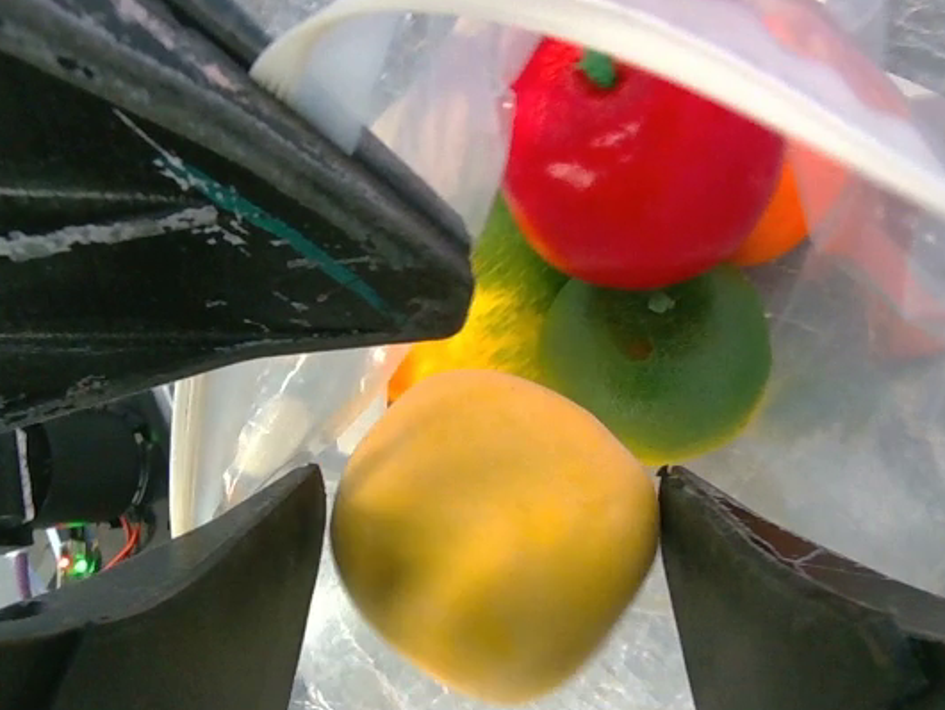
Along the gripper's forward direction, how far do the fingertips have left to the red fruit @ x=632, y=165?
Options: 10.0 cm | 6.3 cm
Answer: 6.3 cm
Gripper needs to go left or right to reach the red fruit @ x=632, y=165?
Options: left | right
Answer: right
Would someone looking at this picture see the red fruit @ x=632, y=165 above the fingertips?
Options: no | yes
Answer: yes
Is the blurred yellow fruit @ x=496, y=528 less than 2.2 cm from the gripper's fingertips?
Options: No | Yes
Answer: No
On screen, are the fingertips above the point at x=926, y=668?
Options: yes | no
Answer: yes
